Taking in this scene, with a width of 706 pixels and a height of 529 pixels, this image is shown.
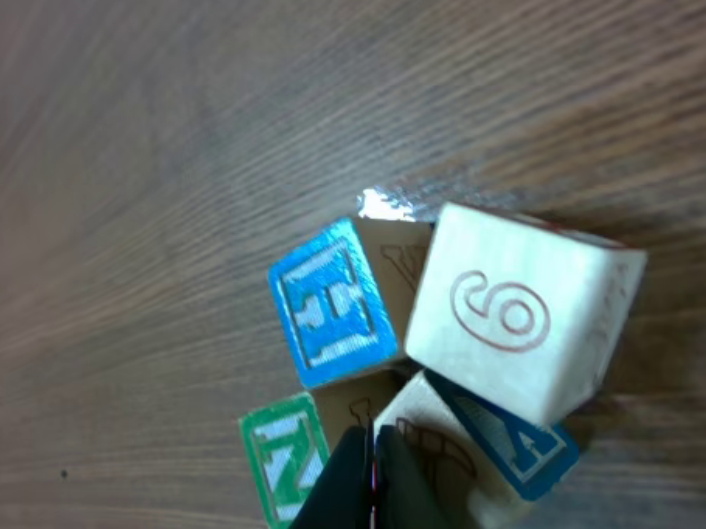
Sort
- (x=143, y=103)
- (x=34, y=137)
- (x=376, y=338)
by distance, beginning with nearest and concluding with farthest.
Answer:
1. (x=376, y=338)
2. (x=143, y=103)
3. (x=34, y=137)

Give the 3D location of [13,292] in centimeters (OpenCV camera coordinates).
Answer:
(-22.8, 1.9, 34.6)

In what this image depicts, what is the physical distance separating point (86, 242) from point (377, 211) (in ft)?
0.636

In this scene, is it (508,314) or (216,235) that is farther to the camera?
(216,235)

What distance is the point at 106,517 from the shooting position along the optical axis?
25.7 cm

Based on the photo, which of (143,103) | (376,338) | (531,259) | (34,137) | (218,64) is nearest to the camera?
(531,259)

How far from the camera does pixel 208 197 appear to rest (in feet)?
0.626

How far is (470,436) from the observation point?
0.293ft

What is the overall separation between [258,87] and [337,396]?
108 millimetres

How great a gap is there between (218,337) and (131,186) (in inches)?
3.59

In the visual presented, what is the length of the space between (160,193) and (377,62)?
0.120 meters

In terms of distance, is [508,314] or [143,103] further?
[143,103]

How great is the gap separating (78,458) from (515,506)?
0.270m

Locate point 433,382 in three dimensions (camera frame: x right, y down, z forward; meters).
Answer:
(0.015, 0.022, 0.095)

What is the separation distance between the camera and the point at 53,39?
11.50 inches

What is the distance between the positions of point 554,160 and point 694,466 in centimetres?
6.5

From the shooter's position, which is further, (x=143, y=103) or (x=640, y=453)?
(x=143, y=103)

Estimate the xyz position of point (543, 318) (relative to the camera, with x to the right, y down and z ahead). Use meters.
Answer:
(0.030, 0.009, 0.077)

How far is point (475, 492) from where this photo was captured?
3.52 inches

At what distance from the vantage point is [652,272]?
0.093 m

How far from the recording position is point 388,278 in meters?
0.102

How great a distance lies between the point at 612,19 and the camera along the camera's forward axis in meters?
0.097

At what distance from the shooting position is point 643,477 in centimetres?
9.5
